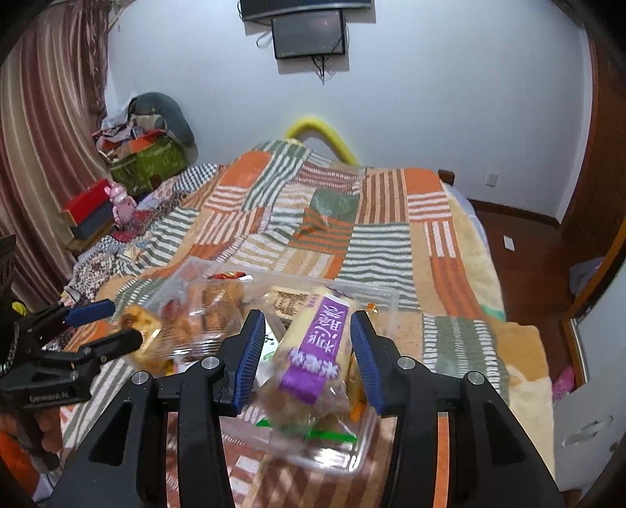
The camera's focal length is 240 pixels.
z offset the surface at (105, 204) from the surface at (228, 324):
26 inches.
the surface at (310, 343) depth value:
5 inches.
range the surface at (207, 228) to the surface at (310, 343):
21 inches.
